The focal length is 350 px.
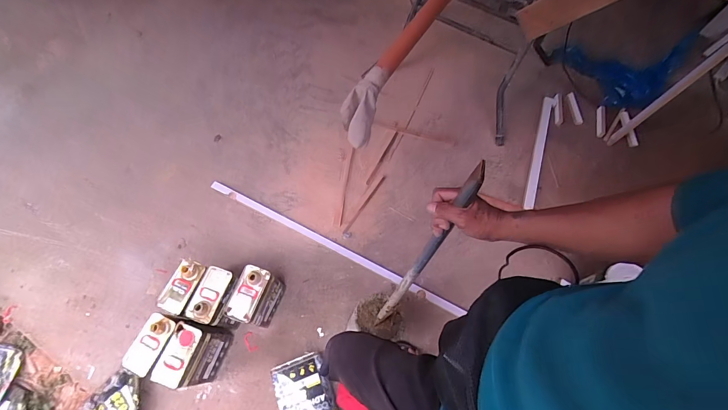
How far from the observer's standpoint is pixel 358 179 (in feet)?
5.060

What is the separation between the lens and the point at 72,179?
1.616 metres

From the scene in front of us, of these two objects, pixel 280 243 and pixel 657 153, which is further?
pixel 657 153

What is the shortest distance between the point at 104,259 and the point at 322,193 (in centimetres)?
92.8

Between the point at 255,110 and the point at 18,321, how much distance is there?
1.265 meters

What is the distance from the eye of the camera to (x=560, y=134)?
165.5cm

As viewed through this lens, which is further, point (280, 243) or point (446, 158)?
point (446, 158)

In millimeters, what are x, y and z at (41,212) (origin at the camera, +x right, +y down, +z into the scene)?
(-1423, 33, 1535)

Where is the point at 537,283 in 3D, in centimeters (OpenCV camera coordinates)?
(22.3, 10.1, 44.8)

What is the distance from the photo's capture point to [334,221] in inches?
57.43

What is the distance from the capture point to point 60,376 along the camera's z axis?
1.330m

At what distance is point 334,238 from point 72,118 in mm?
1555

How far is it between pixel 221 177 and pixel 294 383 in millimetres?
912

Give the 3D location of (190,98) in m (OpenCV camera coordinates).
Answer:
(-0.826, -0.507, 1.656)

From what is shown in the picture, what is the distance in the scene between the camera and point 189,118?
5.467 ft

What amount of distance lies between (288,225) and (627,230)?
1.207 metres

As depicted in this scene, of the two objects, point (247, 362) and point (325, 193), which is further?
point (325, 193)

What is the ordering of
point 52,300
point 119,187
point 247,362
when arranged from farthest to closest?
point 119,187 → point 52,300 → point 247,362

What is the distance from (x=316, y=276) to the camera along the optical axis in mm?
1349

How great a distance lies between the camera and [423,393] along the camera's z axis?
489 millimetres

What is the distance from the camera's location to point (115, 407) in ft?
3.911

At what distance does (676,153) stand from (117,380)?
8.434 ft

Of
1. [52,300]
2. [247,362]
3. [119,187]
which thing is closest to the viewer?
[247,362]
